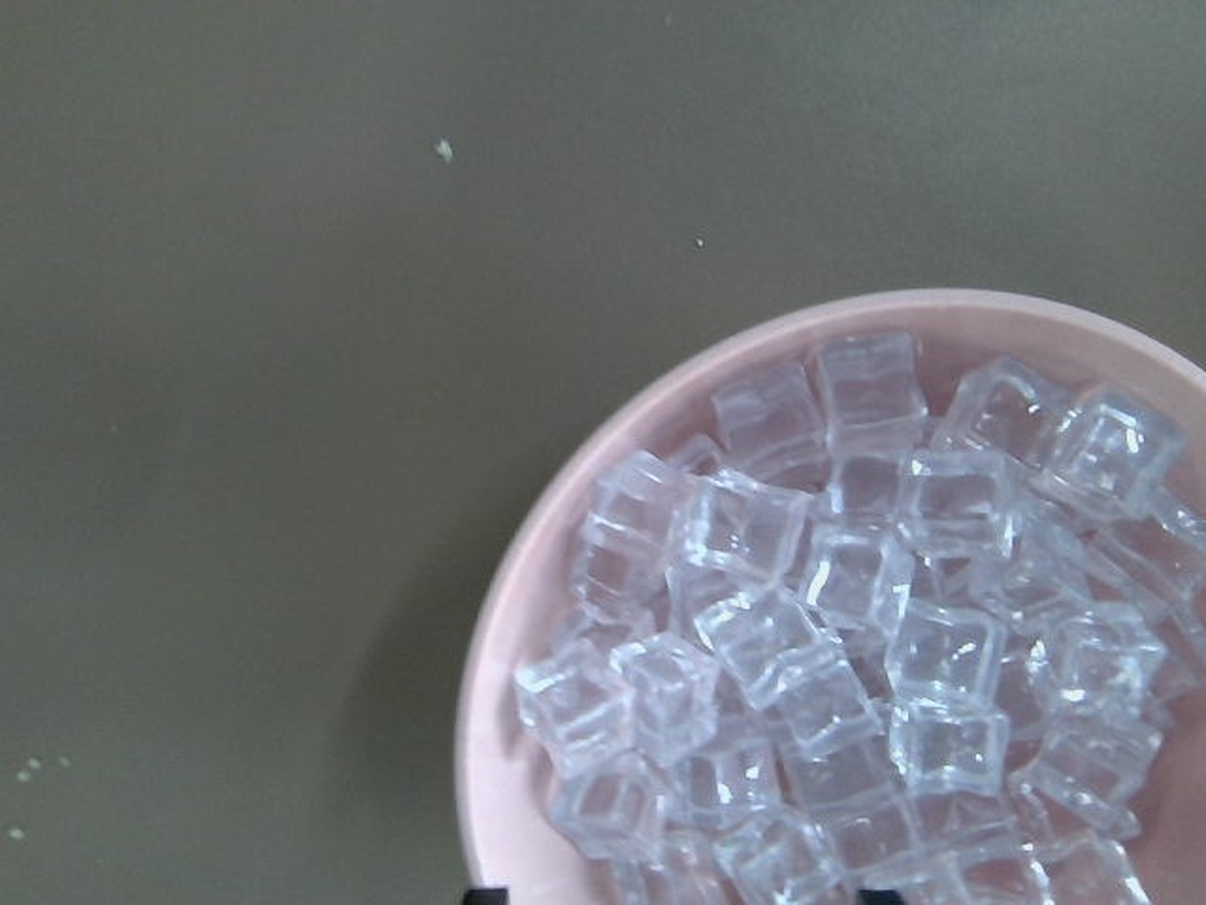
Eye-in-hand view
### Which half of the photo should I crop off to remove the part of the pink bowl at (965, 329), right or left?
a. left
b. right
b. right

### Which way should the pink bowl at (965, 329) slide to get closer to the centre of the photo, left or right?
a. right
b. left
b. left

